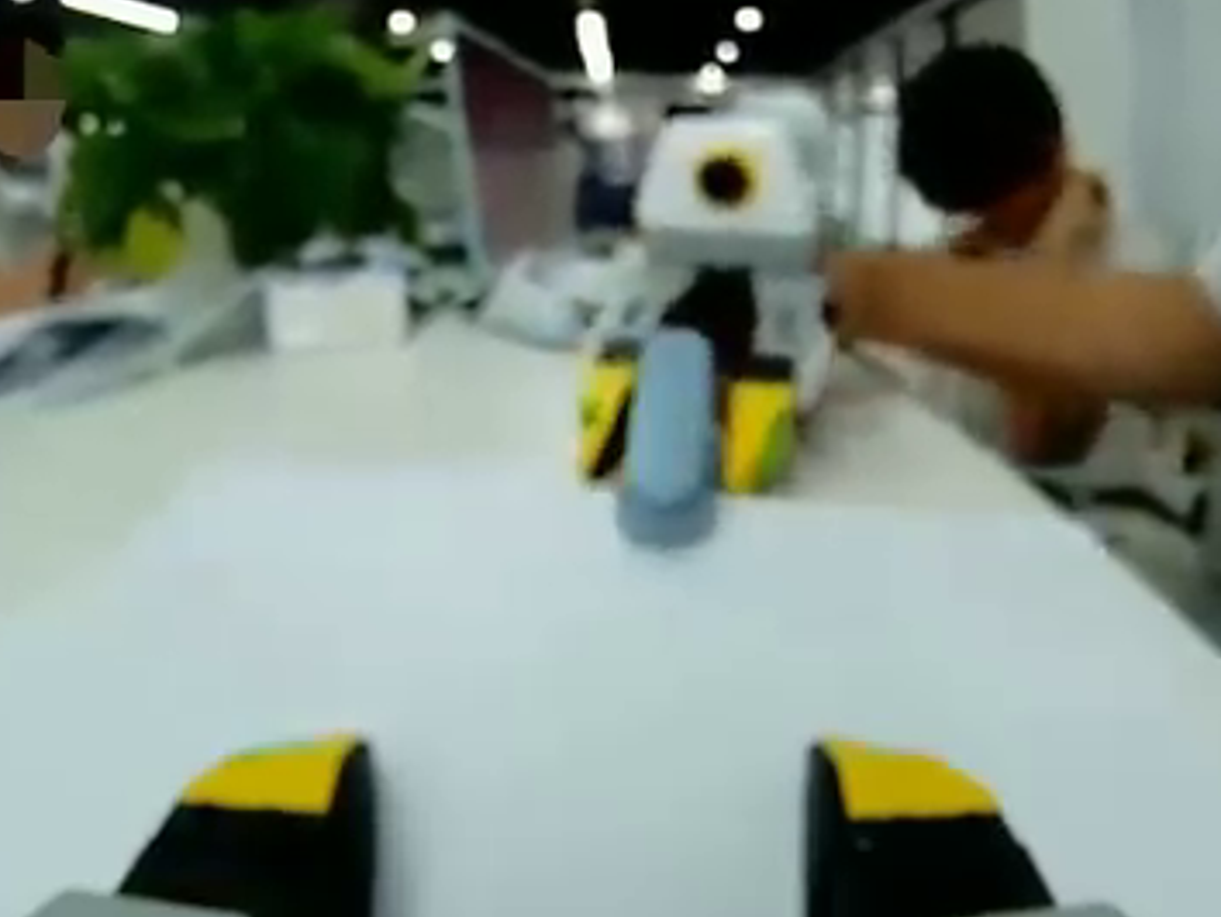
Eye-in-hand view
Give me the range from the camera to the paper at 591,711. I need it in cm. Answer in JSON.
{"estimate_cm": 14.1}
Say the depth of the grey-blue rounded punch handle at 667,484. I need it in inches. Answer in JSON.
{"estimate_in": 7.5}
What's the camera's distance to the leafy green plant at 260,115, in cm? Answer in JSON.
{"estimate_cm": 42.4}
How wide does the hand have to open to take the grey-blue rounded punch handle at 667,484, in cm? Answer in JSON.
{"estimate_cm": 2.6}
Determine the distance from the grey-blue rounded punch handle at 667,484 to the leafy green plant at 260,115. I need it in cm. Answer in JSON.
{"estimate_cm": 40.5}
